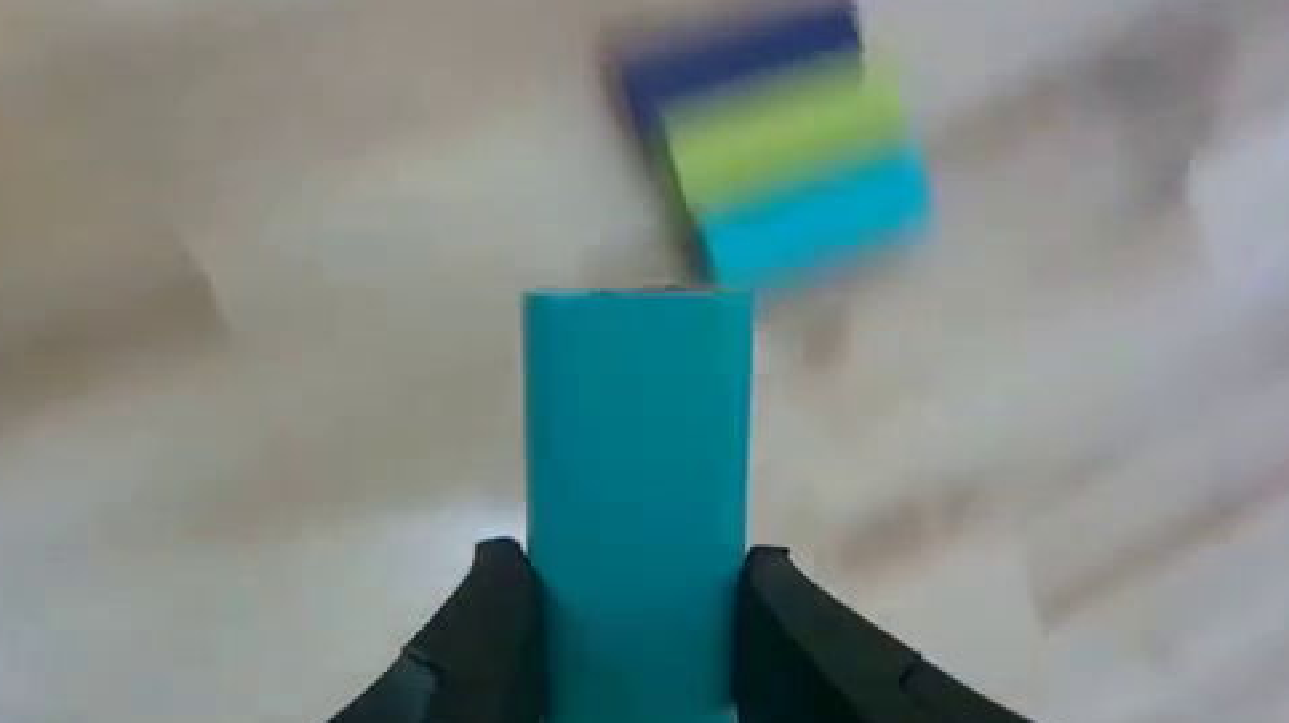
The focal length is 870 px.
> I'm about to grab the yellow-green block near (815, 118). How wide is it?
30 millimeters
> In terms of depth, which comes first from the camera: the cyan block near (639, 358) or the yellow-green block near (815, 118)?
The cyan block
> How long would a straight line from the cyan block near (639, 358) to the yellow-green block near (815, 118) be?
195 millimeters
